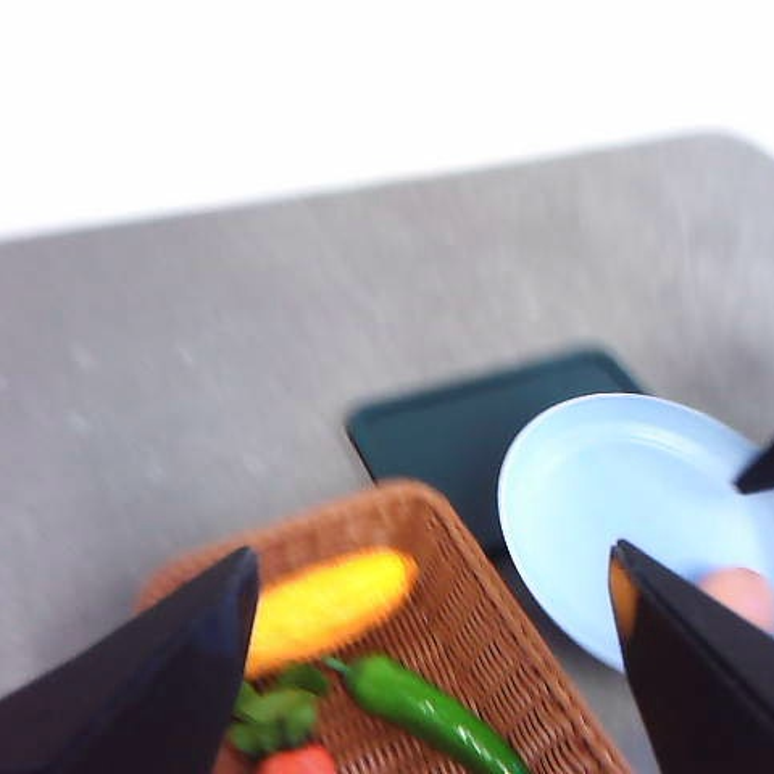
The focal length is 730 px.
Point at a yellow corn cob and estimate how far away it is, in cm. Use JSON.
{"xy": [318, 608], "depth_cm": 42.2}
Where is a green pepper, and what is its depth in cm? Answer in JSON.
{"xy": [382, 686], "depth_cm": 40.8}
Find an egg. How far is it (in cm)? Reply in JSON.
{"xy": [740, 589], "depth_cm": 46.9}
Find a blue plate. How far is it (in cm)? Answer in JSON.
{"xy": [605, 468], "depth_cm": 53.6}
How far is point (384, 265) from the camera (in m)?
0.776
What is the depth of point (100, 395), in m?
0.595
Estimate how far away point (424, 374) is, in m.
0.659
